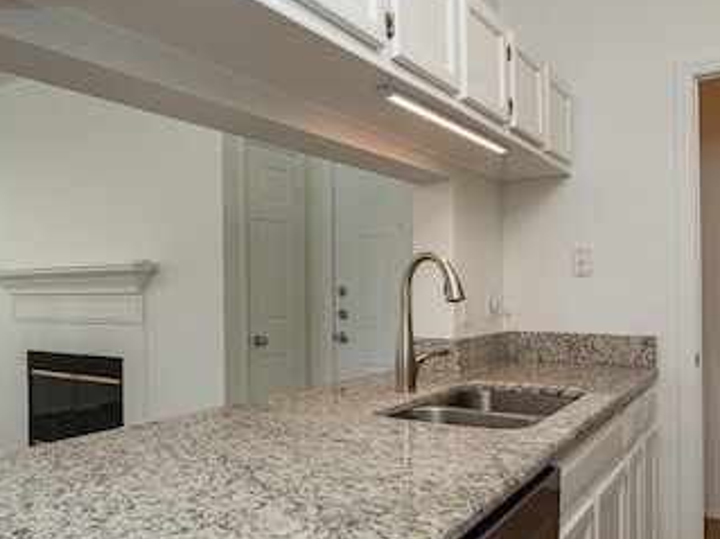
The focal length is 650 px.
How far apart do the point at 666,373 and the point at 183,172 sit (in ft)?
8.33

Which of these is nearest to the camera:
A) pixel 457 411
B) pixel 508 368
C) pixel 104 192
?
pixel 457 411

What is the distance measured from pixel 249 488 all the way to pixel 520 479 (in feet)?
1.55

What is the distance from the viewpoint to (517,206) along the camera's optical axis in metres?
2.97

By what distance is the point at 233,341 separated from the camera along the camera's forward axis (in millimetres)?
3366

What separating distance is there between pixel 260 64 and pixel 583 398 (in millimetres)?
1306

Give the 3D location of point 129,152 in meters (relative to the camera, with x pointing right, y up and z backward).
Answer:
(-1.39, 0.70, -3.80)

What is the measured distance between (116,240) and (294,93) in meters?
2.70

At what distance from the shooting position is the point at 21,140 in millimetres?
4413

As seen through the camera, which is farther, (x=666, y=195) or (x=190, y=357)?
(x=190, y=357)

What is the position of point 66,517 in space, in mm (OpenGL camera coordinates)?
(-417, -352, -872)

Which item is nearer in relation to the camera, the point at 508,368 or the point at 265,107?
the point at 265,107

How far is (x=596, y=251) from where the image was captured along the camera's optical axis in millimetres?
2805

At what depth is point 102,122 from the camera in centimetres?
394

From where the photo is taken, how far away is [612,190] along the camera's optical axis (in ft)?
9.15

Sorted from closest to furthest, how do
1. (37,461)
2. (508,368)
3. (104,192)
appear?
(37,461) < (508,368) < (104,192)

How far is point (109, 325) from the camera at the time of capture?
382cm

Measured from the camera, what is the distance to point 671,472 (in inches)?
105

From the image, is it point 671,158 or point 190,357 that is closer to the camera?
point 671,158

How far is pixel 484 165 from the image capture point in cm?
251

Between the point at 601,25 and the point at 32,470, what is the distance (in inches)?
107

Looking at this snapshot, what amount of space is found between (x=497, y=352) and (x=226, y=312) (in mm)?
1387

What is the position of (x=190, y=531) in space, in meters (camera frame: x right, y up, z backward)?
(-0.23, -0.35, -0.84)
